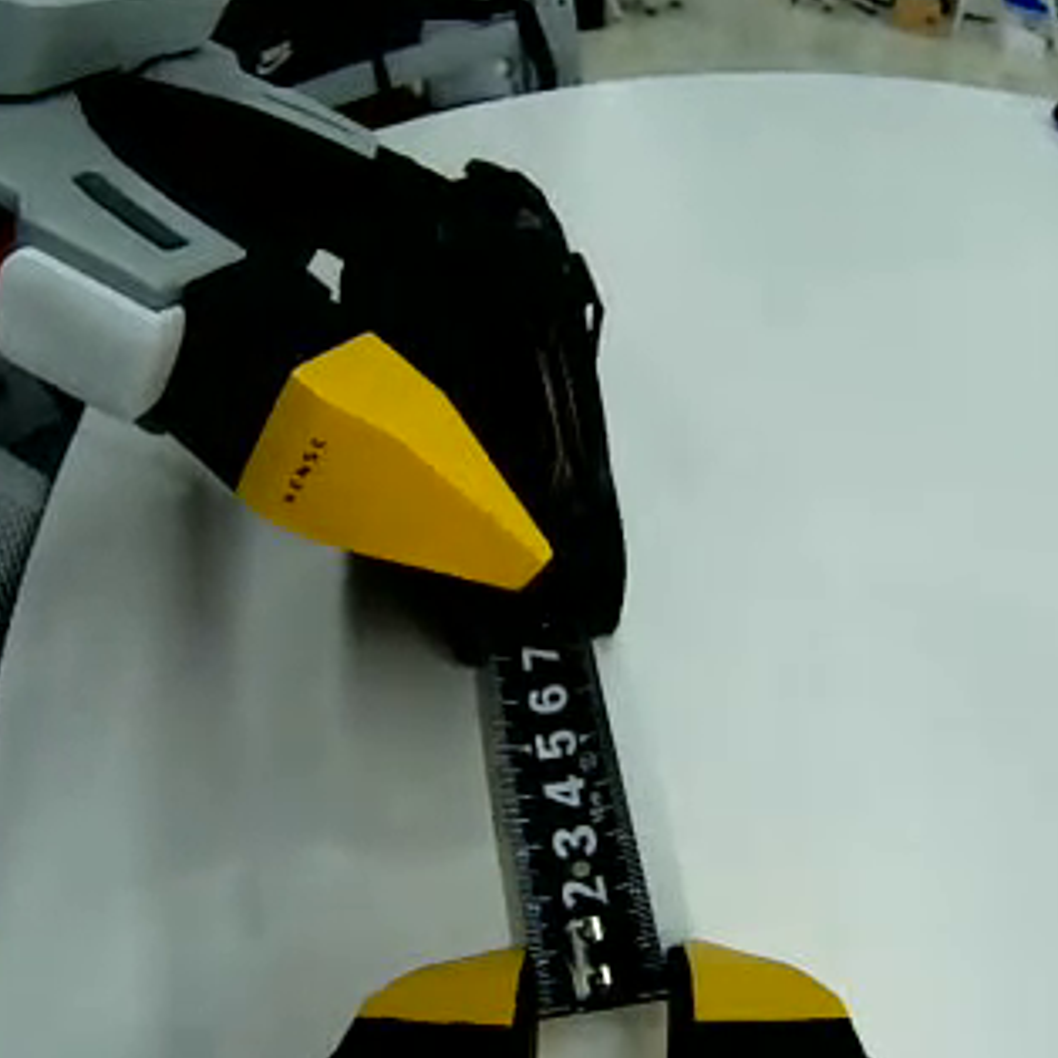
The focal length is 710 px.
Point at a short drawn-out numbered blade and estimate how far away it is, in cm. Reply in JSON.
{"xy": [591, 941], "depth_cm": 10.7}
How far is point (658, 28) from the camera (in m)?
2.549
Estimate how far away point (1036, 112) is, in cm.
33.6
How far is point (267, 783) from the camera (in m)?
0.152
